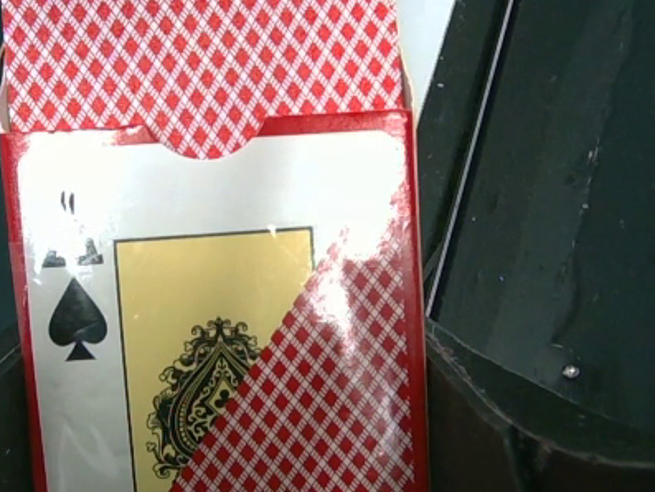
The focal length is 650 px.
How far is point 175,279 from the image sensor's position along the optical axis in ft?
0.324

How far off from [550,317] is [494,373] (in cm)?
27.5

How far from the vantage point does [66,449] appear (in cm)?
9.7

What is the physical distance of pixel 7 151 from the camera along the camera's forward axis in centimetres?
9.6

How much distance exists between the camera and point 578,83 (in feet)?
1.228

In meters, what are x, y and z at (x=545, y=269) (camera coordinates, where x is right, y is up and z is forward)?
(0.116, -0.013, 0.362)

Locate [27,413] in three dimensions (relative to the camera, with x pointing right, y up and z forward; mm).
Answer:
(-47, -26, 98)

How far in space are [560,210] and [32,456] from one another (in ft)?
1.056

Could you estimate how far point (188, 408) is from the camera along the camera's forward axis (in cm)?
9.9

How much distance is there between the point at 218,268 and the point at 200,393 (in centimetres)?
2.0

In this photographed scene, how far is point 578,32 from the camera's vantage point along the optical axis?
37.7cm

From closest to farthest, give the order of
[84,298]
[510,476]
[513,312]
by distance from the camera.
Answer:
[510,476] → [84,298] → [513,312]

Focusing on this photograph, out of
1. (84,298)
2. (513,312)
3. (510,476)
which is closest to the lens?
(510,476)

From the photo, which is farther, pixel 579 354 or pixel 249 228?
pixel 579 354

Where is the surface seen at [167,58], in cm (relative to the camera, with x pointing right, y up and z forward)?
(-2.5, 3.0, 10.0)

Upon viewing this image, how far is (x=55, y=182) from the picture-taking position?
9.6cm

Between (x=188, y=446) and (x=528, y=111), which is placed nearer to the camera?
(x=188, y=446)

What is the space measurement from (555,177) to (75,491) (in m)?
0.324

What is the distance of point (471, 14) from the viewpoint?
14.63 inches

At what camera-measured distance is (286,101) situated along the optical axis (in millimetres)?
103

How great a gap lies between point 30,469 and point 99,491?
0.012m

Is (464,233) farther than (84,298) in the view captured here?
Yes

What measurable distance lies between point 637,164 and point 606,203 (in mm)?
30
